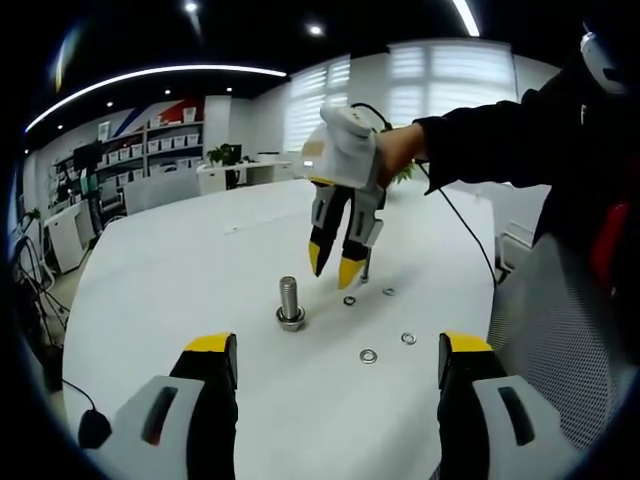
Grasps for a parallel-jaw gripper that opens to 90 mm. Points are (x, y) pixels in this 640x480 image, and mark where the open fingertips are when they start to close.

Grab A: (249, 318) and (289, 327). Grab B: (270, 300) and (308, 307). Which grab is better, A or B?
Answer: B

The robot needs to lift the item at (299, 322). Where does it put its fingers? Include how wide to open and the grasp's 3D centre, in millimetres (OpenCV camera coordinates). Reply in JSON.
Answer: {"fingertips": [[276, 302], [302, 301]], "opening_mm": 30, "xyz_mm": [-52, 66, 235]}

